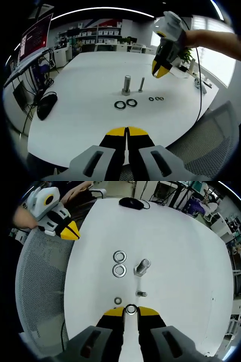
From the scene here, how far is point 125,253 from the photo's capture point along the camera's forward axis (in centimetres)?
23.2

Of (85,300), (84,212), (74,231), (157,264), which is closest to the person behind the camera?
(74,231)

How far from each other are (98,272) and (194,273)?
0.328m

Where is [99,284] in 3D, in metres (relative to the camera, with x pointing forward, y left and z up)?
(0.214, 0.055, -0.033)

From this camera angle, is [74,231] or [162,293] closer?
[74,231]

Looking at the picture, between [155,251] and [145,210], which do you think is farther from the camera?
[145,210]

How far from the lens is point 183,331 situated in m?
0.169

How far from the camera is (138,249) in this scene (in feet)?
0.773

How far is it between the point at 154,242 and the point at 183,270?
13.7cm

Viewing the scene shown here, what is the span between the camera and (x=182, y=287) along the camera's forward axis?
0.207 meters

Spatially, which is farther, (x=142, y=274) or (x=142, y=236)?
(x=142, y=236)

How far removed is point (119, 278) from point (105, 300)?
0.224 feet

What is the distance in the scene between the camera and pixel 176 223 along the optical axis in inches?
10.56

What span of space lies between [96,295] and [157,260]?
0.648 feet

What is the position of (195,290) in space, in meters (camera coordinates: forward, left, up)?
(0.201, -0.270, -0.070)

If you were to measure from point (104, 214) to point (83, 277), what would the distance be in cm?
25.5

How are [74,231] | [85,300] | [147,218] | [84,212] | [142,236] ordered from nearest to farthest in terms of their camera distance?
[74,231], [85,300], [142,236], [147,218], [84,212]

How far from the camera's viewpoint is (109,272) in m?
0.221

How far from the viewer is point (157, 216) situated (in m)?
0.274

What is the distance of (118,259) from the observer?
229 millimetres

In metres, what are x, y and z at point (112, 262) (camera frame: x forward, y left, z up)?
(0.228, 0.022, 0.025)

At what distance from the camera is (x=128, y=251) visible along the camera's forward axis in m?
0.234

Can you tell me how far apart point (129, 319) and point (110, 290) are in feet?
0.310
